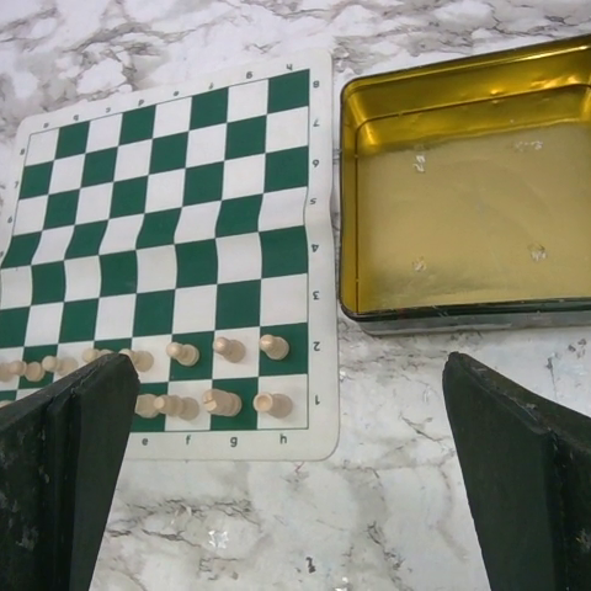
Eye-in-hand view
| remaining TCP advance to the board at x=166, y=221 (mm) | 255 |
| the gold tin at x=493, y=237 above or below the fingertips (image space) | above |
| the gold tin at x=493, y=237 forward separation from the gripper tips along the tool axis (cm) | 18 |
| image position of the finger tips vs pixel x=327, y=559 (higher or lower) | higher |
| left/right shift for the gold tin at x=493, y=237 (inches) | 5 right |
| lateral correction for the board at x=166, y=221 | left |
